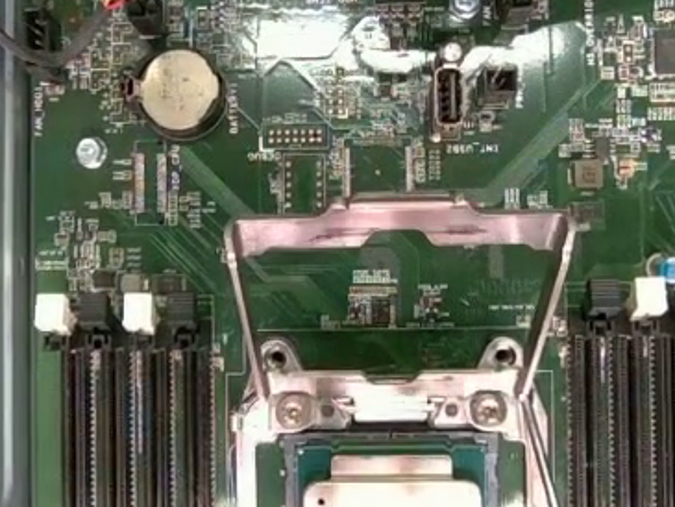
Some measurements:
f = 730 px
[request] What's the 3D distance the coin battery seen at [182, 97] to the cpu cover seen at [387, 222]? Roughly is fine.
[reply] 6 centimeters
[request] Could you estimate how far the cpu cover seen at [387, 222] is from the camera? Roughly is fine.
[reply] 18 centimeters
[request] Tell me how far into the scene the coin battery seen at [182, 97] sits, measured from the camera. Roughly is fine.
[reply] 18 centimeters
